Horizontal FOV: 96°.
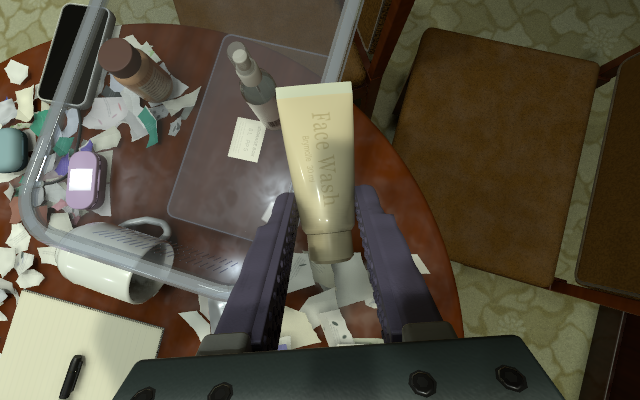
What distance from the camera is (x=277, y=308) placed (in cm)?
9.5

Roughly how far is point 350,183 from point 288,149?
3.9 cm

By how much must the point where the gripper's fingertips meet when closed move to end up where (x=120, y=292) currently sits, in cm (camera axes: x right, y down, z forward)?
(-21.7, 9.8, 13.9)

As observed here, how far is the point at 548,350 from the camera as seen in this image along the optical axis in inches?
40.26

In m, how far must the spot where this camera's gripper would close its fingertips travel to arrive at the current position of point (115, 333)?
0.38

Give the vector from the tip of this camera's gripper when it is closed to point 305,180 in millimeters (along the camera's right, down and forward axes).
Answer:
(-11, -11, -16)

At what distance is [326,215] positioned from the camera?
14.8 centimetres

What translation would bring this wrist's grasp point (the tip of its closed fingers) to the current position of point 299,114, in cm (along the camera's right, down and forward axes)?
(-1.5, -4.9, -0.8)

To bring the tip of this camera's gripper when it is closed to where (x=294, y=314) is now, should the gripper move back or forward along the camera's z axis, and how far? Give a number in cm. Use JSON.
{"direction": "forward", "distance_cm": 19.0}

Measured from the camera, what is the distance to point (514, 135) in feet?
2.11

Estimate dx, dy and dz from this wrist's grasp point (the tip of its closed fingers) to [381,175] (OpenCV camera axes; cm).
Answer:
(7.6, -3.3, 20.2)

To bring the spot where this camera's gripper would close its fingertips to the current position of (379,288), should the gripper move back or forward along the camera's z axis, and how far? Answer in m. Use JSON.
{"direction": "back", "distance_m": 0.079}

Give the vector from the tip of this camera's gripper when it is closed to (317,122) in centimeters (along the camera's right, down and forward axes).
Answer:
(-0.5, -4.4, -1.0)

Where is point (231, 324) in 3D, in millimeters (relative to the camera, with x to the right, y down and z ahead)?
(-25, 35, 81)

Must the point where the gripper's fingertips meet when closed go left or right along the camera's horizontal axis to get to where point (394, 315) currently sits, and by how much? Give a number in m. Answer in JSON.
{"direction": "right", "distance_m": 0.017}

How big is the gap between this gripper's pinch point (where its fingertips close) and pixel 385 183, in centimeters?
21.7

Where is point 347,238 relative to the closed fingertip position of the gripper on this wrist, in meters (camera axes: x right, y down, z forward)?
(0.011, 0.020, -0.015)

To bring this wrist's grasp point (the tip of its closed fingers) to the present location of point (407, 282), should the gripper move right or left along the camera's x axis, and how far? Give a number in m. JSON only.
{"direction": "right", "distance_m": 0.023}

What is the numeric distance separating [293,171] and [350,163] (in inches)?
1.25

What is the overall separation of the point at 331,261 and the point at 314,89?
97mm
